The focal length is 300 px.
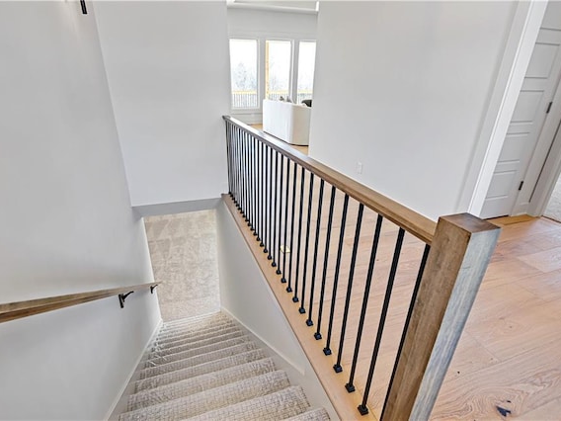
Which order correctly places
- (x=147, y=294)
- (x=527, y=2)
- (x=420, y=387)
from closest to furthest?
(x=420, y=387), (x=527, y=2), (x=147, y=294)

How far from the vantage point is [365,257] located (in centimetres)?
220

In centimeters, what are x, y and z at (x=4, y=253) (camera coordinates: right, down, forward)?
(-92, 14, 97)

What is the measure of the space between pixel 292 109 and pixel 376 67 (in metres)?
2.58

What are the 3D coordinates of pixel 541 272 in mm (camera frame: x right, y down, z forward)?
(1757, 417, 2128)

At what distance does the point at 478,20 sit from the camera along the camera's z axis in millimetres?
2104

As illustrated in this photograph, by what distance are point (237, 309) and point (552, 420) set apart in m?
2.69

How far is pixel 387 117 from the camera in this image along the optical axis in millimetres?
2926

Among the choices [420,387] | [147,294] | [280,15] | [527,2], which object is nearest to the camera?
[420,387]

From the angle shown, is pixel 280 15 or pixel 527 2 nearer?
pixel 527 2

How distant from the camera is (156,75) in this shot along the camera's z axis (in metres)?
2.62

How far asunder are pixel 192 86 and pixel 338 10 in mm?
1903

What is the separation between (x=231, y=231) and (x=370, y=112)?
189 centimetres

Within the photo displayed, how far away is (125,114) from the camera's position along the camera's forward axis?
2658mm

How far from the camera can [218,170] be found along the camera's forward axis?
326cm

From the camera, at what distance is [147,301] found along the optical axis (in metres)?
3.42

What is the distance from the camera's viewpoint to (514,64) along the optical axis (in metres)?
1.98

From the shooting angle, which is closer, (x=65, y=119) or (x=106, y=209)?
(x=65, y=119)

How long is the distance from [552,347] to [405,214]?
140cm

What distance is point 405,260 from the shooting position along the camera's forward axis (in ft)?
7.15

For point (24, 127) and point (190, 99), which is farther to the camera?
point (190, 99)

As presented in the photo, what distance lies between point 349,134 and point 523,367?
2587mm

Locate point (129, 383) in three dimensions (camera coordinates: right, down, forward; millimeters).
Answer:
(-1078, 1239, 2115)
